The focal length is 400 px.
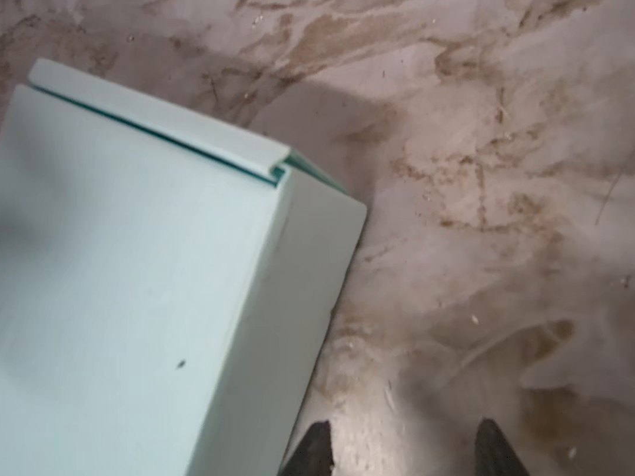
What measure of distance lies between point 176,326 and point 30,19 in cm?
19.7

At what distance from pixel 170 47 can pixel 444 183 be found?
0.422ft

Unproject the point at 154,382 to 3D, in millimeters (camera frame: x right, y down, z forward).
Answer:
(-36, 31, 106)

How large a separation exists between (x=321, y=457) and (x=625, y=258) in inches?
3.50

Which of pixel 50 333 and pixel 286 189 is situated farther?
pixel 50 333

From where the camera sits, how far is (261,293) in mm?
100

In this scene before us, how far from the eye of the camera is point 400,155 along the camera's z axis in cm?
12.5

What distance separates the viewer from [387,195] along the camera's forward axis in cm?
12.6

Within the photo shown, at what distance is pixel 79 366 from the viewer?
0.386 feet

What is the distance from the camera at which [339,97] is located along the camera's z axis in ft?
0.451

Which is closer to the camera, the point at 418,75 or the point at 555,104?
the point at 555,104

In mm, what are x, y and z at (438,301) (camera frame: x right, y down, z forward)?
(37, 18, 116)

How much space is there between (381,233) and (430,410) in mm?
52

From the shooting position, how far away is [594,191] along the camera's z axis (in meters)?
0.096

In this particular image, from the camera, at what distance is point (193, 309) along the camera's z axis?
102 mm

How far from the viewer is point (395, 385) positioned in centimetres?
12.1

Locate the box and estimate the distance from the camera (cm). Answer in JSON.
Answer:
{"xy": [104, 307], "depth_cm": 11.6}
